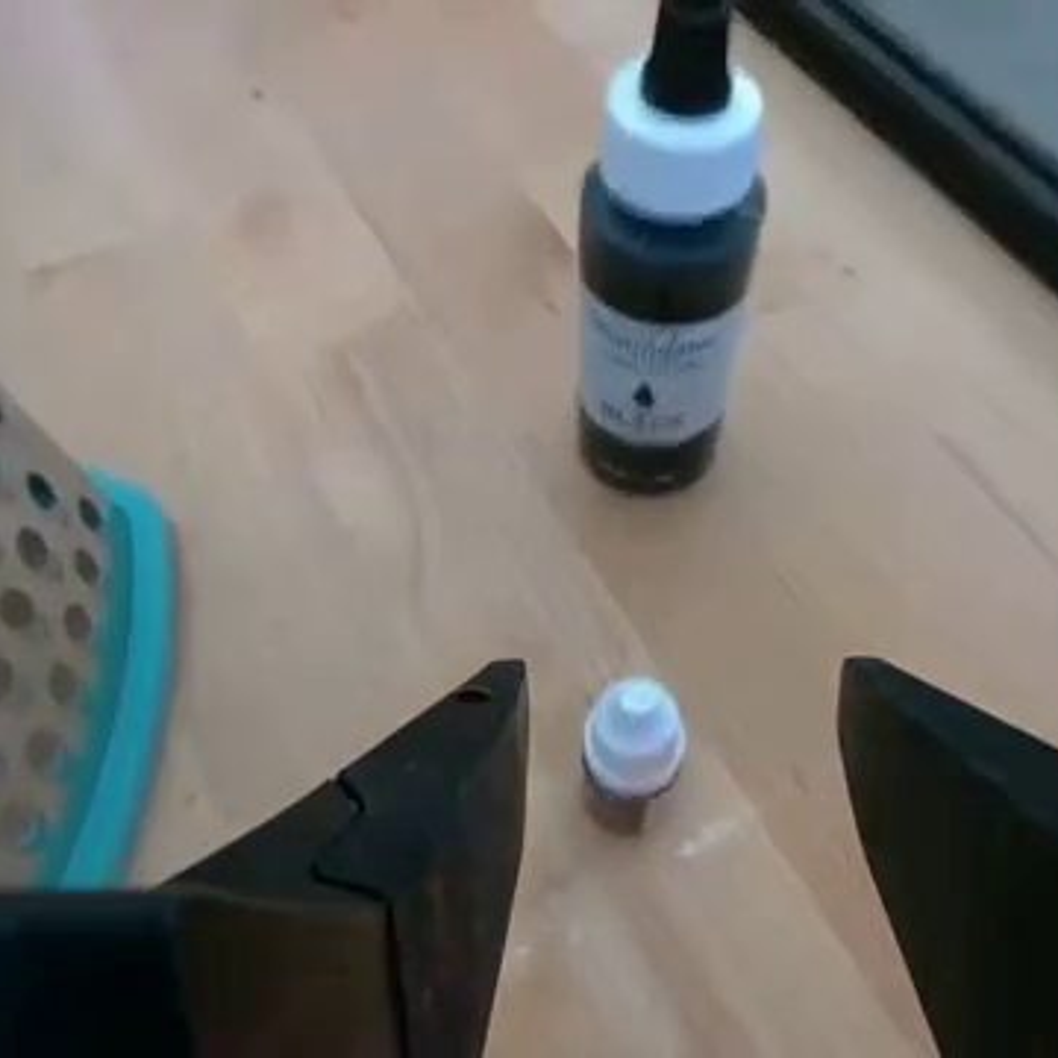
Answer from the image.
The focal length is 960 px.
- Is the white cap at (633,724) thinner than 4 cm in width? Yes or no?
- Yes.
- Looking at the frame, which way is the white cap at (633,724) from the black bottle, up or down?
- Down.
